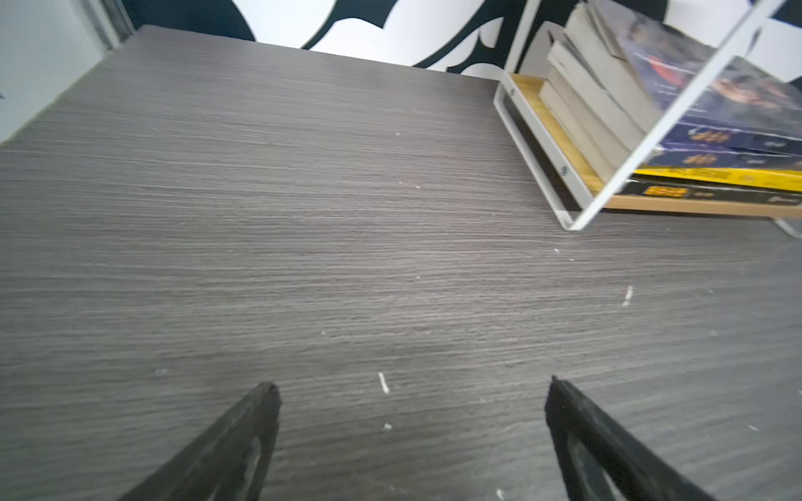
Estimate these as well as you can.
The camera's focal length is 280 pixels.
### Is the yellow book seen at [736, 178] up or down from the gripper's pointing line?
Up.

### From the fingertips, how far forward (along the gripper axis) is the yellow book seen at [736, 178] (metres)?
0.153 m.

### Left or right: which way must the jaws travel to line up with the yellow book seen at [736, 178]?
Right.

